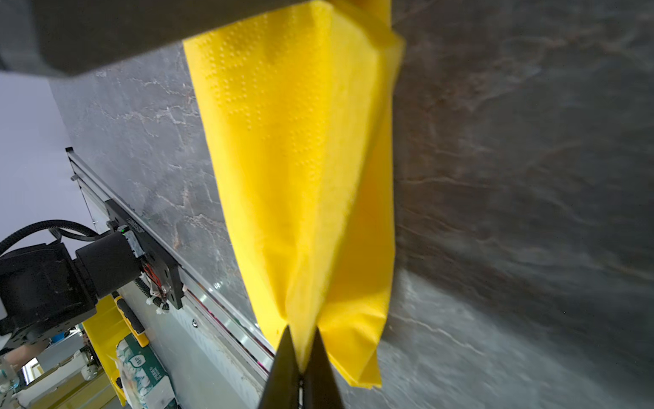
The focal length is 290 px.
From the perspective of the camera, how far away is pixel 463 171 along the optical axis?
87mm

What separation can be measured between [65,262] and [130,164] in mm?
115

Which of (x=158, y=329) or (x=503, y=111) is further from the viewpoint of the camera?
(x=158, y=329)

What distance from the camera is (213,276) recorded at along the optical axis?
0.244 metres

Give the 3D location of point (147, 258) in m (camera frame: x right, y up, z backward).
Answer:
(-0.222, -0.061, -0.339)

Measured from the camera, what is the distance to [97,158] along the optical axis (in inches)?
14.39

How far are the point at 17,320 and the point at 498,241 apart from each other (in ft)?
1.182

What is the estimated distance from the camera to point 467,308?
0.105 m

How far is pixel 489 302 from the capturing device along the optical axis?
99mm

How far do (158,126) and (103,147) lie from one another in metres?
0.192

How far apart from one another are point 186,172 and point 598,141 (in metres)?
0.212

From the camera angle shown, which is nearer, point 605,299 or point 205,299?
point 605,299

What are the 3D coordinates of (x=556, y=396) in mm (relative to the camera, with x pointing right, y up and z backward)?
(68, -54, -99)

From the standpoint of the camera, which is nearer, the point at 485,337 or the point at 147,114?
the point at 485,337

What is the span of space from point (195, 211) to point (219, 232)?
0.032 meters

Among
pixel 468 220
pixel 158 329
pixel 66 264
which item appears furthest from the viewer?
pixel 158 329

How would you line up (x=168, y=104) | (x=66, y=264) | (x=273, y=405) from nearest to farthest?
(x=273, y=405) → (x=168, y=104) → (x=66, y=264)

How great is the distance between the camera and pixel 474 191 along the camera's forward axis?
8.7 centimetres

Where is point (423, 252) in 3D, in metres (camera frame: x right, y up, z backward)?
(0.033, -0.015, -0.106)

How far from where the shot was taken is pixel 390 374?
0.144 m

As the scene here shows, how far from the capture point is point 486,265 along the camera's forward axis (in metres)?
0.094

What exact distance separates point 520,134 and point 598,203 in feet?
0.070

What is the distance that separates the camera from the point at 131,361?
0.581 metres
